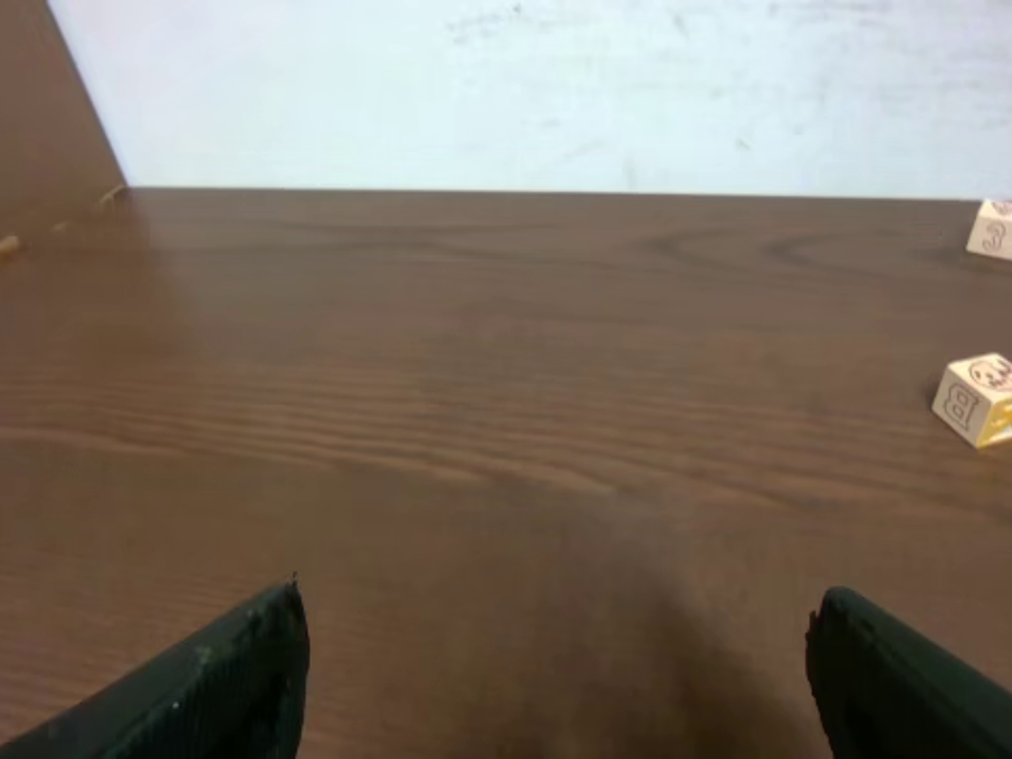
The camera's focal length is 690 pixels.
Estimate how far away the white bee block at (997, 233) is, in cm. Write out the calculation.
Real size ≈ 3.5 cm
Edges: (990, 256), (1007, 204)
Apparent size = √((1007 - 990)² + (256 - 204)²) = 55 px
Depth = focal length × real size / apparent size = 690 × 3.5 / 55 = 43.9 cm
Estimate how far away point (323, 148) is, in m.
0.61
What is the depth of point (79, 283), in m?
0.51
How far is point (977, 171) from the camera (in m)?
0.53
